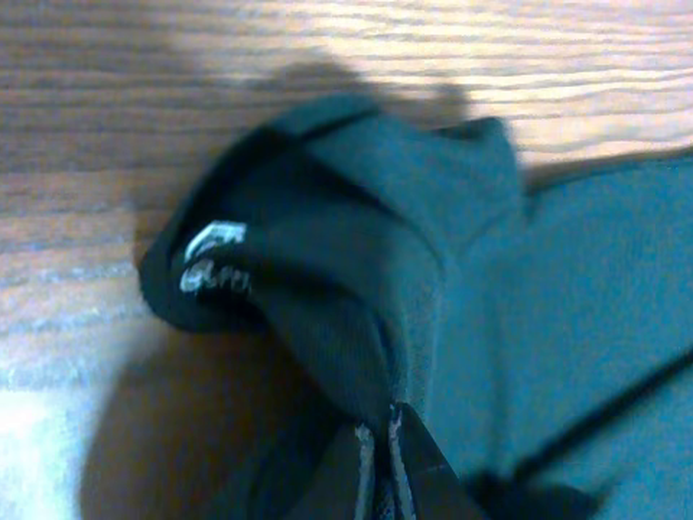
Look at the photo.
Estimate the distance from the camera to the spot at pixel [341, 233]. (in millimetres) 157 millimeters
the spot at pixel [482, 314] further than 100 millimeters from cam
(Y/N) Y
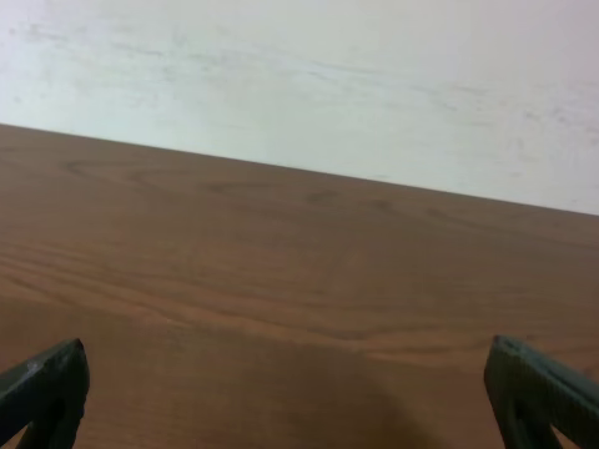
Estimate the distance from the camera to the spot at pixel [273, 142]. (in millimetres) 600 millimeters
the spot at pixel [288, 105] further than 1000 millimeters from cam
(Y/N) N
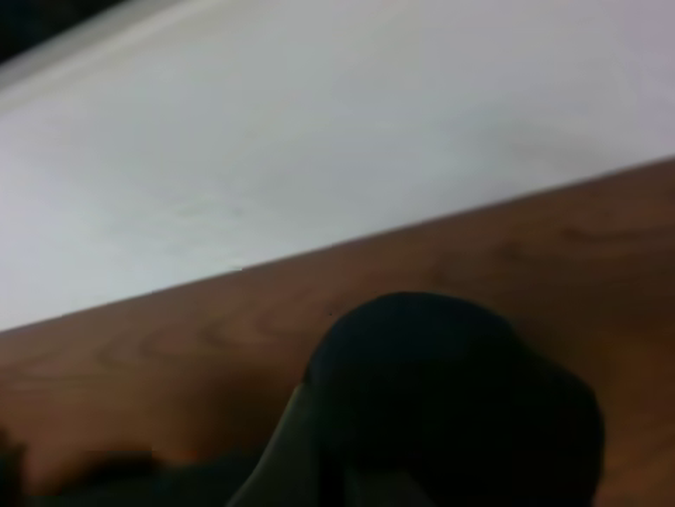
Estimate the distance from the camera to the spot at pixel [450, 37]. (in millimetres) 433 millimeters
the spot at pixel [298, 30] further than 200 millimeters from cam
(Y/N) Y
